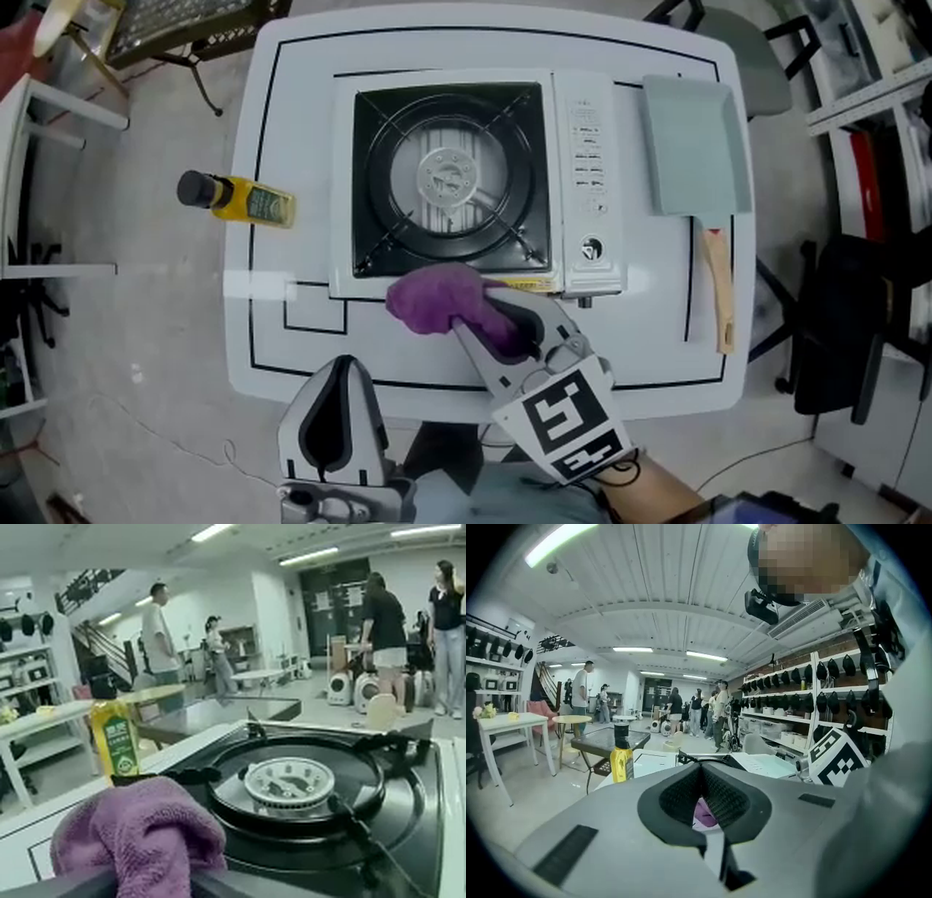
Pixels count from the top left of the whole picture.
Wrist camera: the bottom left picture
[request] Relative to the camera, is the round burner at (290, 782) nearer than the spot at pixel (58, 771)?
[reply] Yes.
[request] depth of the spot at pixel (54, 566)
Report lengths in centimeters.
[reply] 296.5 cm.
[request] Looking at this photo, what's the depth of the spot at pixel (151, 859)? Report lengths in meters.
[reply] 0.074 m.
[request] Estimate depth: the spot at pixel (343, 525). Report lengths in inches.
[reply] 168.3 in.
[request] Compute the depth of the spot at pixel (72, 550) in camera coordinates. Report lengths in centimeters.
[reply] 291.8 cm.
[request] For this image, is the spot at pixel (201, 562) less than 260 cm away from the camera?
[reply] No.
